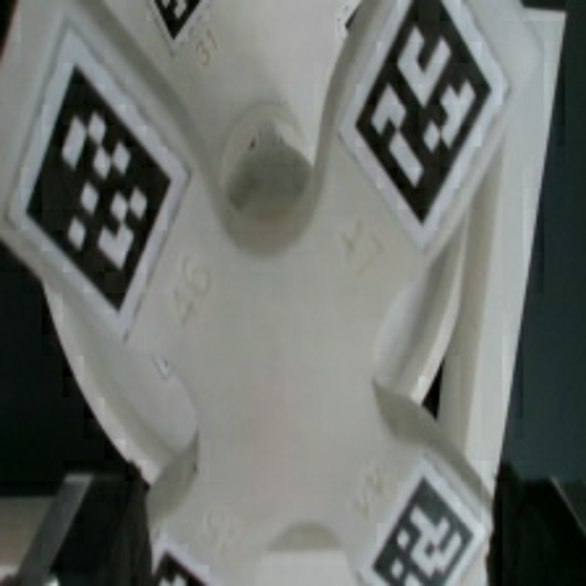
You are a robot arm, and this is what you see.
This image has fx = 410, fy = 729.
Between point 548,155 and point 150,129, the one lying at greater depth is point 548,155.
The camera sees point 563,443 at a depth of 9.9 in.
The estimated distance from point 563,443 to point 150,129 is 10.5 in.
